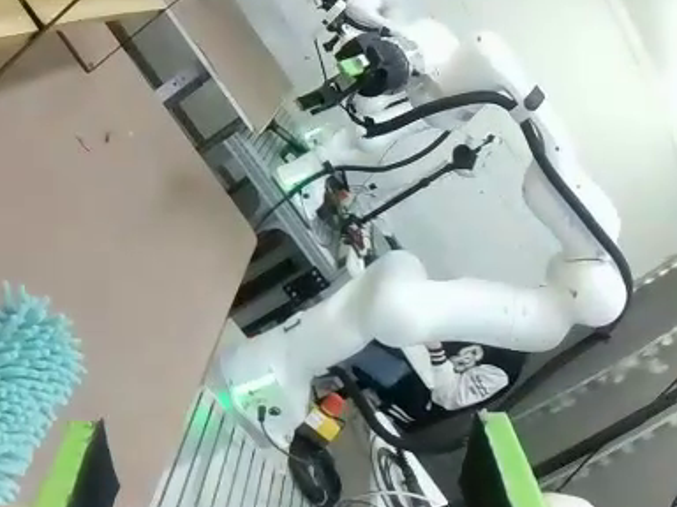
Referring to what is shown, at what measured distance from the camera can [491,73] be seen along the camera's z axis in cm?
91.5

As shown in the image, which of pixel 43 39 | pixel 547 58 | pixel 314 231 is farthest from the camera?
pixel 547 58

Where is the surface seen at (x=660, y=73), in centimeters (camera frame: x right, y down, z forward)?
(188.6, -104.1, 330.6)

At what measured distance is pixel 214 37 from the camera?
2.160 meters

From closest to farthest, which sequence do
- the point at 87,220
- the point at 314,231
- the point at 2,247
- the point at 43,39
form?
1. the point at 2,247
2. the point at 87,220
3. the point at 43,39
4. the point at 314,231

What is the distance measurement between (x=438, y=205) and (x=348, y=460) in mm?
2738

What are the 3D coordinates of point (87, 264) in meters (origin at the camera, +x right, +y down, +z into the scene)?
(-0.283, 0.013, 0.685)

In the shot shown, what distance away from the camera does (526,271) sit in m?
4.059

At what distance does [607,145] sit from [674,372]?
4.594 ft

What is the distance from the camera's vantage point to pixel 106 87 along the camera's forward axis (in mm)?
962

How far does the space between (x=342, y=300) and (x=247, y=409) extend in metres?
0.252

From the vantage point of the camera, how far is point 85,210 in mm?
737

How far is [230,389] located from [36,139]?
576 mm

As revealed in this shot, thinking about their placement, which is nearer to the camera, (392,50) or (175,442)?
(175,442)

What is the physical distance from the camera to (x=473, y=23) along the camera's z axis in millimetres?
3371

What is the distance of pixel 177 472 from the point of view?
2.786 ft

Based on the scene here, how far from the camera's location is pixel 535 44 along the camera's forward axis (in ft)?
11.144

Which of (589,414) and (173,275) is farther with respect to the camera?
(589,414)

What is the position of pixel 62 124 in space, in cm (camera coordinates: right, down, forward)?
(-36.2, -17.4, 78.1)

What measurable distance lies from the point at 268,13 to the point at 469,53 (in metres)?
2.754

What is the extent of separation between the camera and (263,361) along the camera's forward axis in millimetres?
1112

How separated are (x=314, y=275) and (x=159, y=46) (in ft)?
3.417

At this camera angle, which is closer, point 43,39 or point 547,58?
point 43,39
